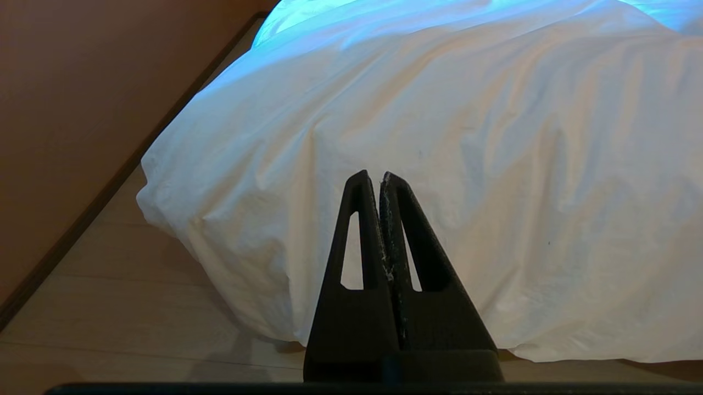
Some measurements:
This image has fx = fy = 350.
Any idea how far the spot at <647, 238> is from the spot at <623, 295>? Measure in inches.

3.1 inches

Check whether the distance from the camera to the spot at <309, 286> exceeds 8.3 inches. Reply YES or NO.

YES

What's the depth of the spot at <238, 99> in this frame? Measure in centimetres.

52.9 centimetres

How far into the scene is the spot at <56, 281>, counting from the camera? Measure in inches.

39.8 inches

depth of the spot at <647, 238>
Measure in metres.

0.422 metres

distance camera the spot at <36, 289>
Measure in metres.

0.989 metres

